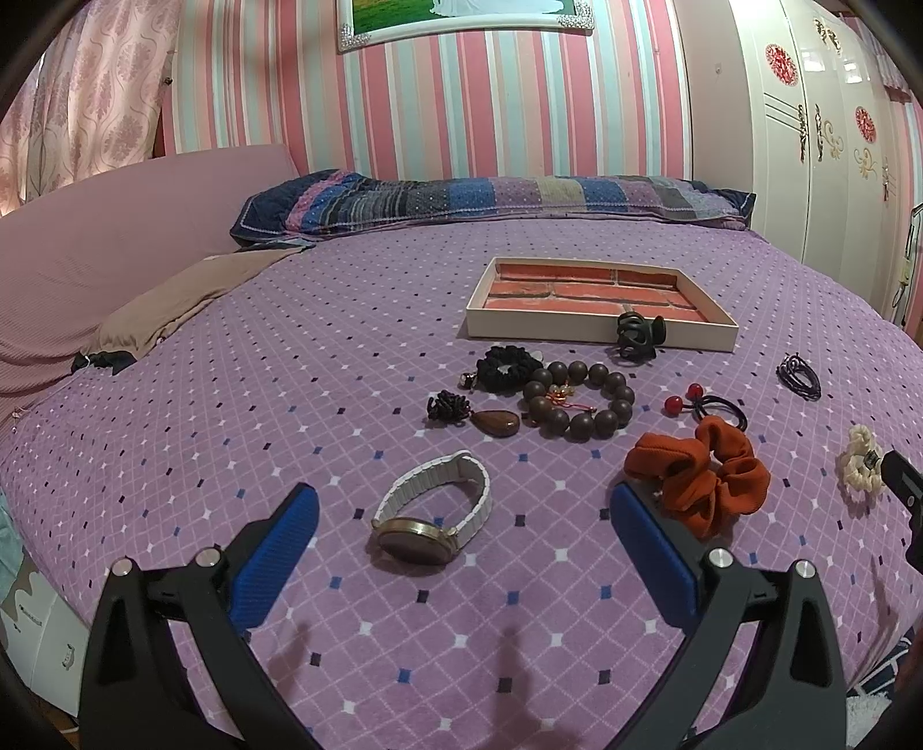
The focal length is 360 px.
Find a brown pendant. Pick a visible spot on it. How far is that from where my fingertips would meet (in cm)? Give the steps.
Where the fingertips would meet: pixel (461, 471), depth ≈ 13.1 cm
Brown pendant: pixel (496, 423), depth ≈ 27.2 cm
Forward = object depth - fingertip depth = 27.2 - 13.1 = 14.1 cm
Right of the fingertips ≈ 2.7 cm
Down from the fingertips ≈ 0.0 cm
Total distance = √(forward² + right² + down²) = √(14.1² + 2.7² + 0.0²) = 14.4 cm
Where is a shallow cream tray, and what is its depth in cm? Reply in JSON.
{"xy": [599, 336], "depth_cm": 37.2}
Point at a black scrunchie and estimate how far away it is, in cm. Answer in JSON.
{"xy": [508, 370], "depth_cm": 31.3}
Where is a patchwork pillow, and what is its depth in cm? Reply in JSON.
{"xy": [490, 198], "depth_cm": 115.3}
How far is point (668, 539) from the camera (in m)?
0.073
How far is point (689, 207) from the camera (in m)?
1.100
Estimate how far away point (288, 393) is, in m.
0.337
